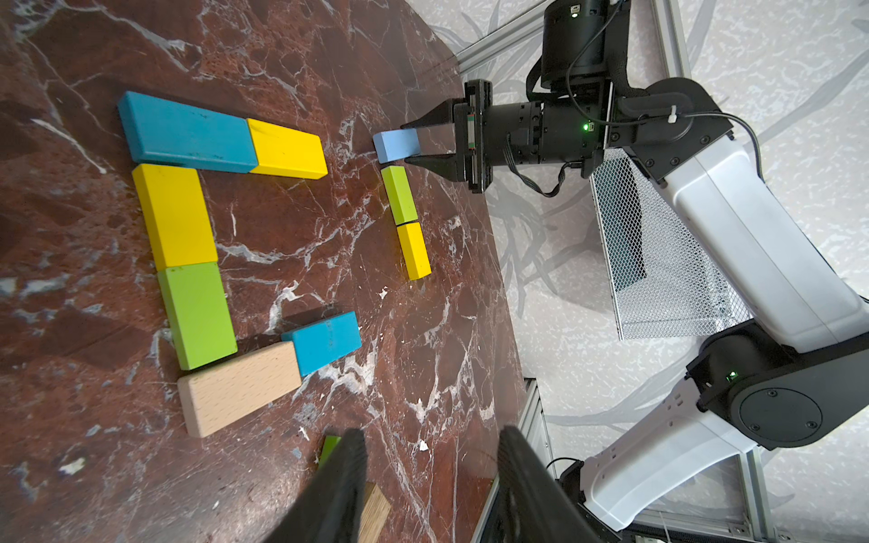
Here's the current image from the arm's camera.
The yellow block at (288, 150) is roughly 3.5 centimeters across.
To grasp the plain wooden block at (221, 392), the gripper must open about 3.0 centimeters.
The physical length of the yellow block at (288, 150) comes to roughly 5.4 centimeters.
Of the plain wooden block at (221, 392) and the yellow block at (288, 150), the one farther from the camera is the yellow block.
